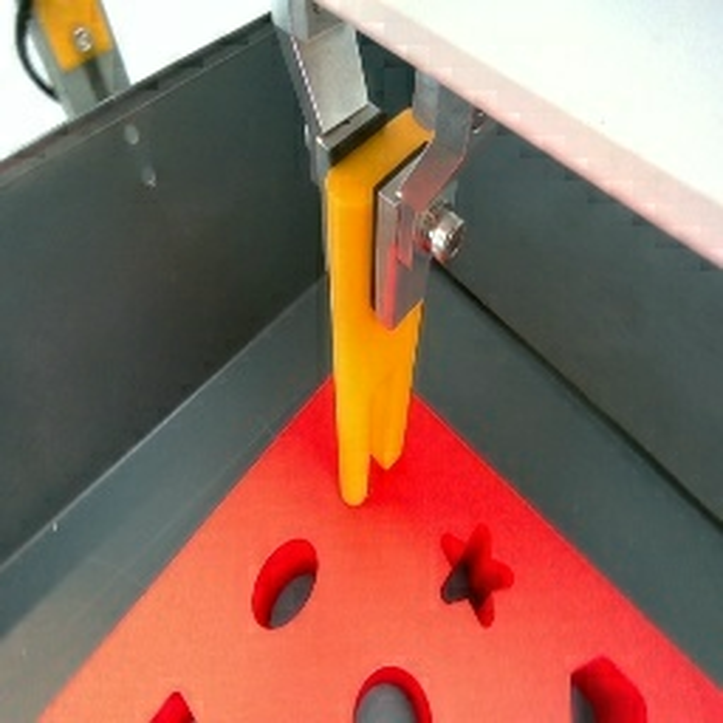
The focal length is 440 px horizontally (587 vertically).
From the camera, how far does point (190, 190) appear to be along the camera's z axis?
27.5 cm

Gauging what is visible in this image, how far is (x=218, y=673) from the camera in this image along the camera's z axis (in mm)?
200

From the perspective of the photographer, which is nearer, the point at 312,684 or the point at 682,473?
the point at 312,684

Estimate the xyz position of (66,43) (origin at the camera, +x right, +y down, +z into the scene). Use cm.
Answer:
(-16.3, -13.6, 24.9)

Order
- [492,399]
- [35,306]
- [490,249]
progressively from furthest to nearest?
[490,249] > [492,399] > [35,306]

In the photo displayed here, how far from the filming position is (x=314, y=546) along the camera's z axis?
0.737 feet

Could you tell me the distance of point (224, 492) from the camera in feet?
0.949

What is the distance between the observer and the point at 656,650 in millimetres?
203

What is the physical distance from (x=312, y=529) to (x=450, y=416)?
129 mm

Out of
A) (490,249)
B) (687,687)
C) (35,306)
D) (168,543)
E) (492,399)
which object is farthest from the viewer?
(490,249)

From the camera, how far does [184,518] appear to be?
0.282 meters

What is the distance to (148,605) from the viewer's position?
0.212 meters

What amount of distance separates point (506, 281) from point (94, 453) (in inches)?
12.14

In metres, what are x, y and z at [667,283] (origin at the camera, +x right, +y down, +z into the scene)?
(0.204, -0.038, 0.283)

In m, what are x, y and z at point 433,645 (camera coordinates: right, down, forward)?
(0.037, 0.100, 0.204)

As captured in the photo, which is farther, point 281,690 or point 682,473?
point 682,473

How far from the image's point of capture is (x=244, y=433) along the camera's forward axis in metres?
0.309

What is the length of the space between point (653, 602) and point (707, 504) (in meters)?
0.064

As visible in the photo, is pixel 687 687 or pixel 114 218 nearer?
pixel 687 687

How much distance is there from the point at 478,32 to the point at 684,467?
30.0 cm

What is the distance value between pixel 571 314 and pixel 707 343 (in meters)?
0.079

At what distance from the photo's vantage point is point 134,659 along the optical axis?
0.663 ft

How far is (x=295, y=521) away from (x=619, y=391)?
230 millimetres
